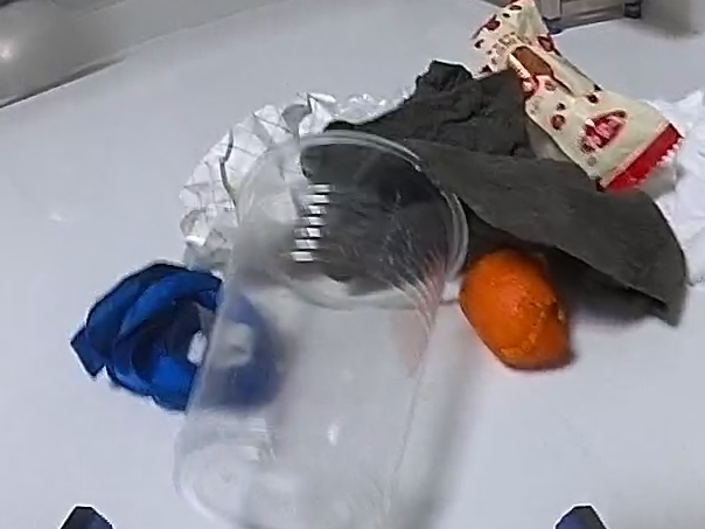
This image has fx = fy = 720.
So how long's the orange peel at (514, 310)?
1.5 inches.
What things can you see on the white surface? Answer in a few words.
Clear plastic cup, blue crumpled material, dark grey cloth, orange item, snack wrapper, crumpled white material
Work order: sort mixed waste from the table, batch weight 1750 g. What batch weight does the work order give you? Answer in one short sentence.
The batch weight is 1750 g.
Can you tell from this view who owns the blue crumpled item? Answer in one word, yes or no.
No
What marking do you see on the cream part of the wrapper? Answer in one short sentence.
It has small dark red spots scattered over it.
